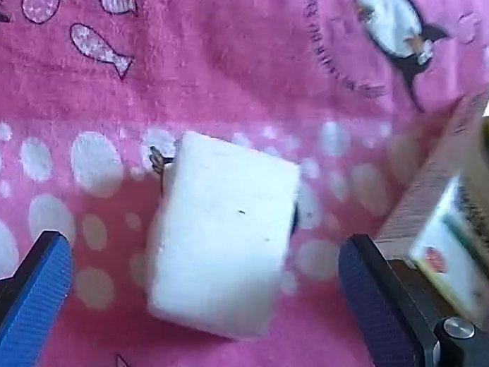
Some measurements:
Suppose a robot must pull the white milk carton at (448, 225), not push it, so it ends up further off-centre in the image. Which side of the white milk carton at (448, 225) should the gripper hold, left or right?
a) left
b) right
b) right
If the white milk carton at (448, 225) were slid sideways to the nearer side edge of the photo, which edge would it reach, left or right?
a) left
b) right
b) right
